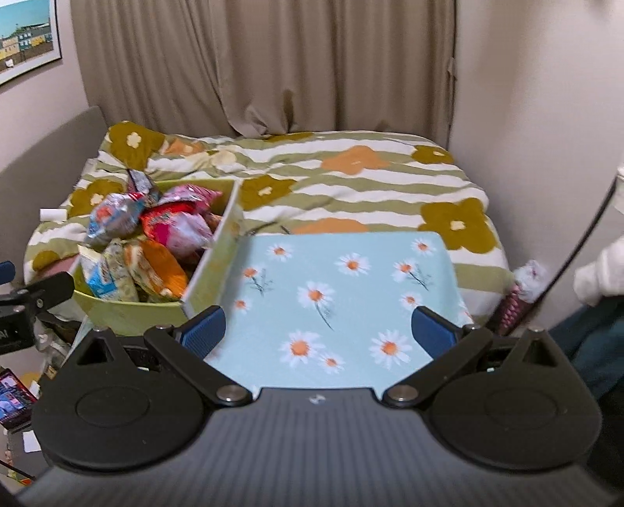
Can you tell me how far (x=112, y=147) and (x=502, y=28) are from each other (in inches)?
71.53

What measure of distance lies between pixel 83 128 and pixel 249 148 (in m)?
1.04

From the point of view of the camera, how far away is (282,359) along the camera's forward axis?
0.39 meters

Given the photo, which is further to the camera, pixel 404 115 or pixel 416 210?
pixel 404 115

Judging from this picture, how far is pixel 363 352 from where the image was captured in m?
0.40

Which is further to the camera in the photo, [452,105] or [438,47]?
[452,105]

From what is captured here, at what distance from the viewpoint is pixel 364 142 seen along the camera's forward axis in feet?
4.18

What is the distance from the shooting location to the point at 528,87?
710 millimetres

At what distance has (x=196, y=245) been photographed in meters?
0.38

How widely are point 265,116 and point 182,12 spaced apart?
2.566ft

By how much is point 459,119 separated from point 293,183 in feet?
3.18

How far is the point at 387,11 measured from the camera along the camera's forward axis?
1.06m

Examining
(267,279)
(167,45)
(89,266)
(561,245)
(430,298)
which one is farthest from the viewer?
(167,45)

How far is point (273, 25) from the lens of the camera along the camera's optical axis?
111.5 centimetres

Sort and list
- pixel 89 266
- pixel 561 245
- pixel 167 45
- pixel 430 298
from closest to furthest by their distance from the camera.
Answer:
pixel 89 266
pixel 430 298
pixel 561 245
pixel 167 45

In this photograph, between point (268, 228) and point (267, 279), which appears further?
point (268, 228)

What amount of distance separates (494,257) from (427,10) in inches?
49.52

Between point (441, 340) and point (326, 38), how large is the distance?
1.52m

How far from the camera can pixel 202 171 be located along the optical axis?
3.878ft

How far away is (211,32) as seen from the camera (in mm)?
1111

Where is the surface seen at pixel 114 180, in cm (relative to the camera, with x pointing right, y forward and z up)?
(-93.1, 108.0, 28.1)

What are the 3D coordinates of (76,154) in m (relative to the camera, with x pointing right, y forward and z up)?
(-1.291, 1.111, 0.470)

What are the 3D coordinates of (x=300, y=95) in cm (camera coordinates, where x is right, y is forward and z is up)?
(-8.0, 135.4, 75.0)
